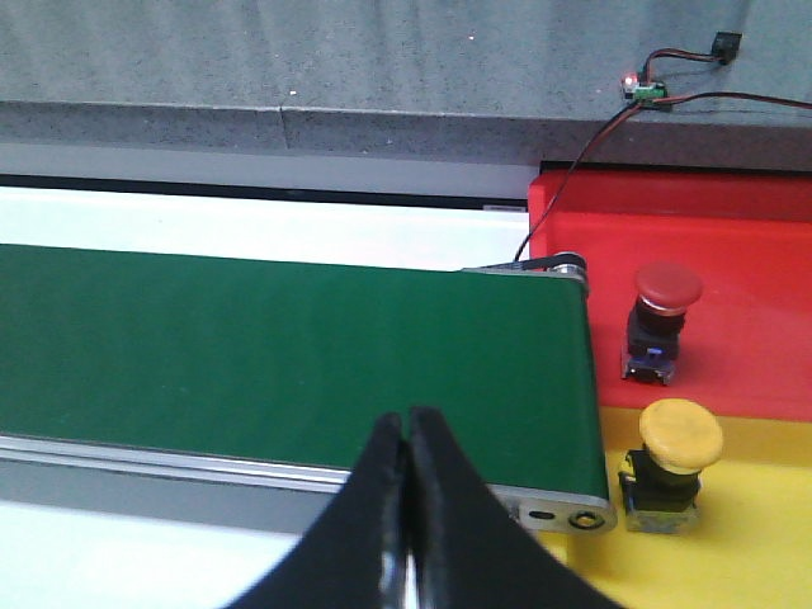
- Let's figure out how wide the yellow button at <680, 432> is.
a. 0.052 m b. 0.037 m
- b
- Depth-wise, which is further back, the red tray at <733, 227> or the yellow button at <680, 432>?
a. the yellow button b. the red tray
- b
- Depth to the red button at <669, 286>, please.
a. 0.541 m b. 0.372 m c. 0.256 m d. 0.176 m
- b
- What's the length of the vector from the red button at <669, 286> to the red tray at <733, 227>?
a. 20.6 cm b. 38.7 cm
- a
